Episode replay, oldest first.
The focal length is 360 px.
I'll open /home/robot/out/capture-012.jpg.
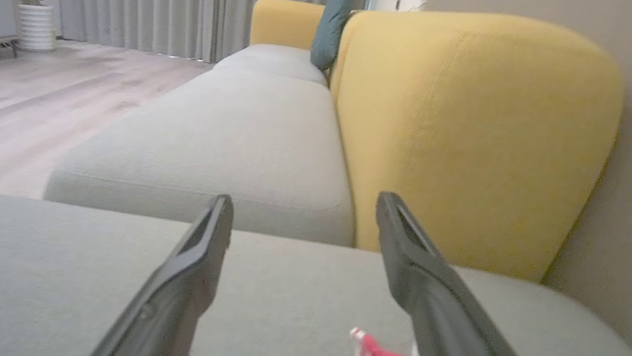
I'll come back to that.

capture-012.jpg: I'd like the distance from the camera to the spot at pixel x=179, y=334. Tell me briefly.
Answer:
Approximately 0.07 meters.
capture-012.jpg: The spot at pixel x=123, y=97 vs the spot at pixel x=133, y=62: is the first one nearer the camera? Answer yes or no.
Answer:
Yes
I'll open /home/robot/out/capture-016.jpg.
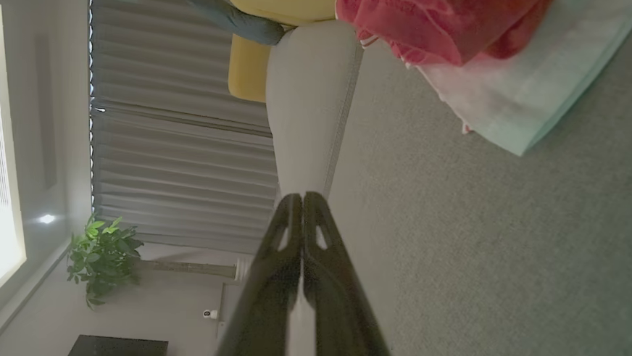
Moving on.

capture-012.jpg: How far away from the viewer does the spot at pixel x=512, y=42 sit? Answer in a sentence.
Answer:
It's 0.47 meters away.
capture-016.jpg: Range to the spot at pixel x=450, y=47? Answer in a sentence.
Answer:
It's about 0.15 meters away.
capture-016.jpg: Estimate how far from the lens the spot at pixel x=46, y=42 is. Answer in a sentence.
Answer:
It's 3.15 meters away.
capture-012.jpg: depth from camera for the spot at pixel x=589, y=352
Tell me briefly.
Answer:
Depth: 0.38 meters.
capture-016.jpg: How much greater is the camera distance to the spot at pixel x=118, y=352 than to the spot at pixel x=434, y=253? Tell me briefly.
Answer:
2.52 meters farther.
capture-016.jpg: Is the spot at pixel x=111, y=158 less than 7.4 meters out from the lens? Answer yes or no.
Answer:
Yes
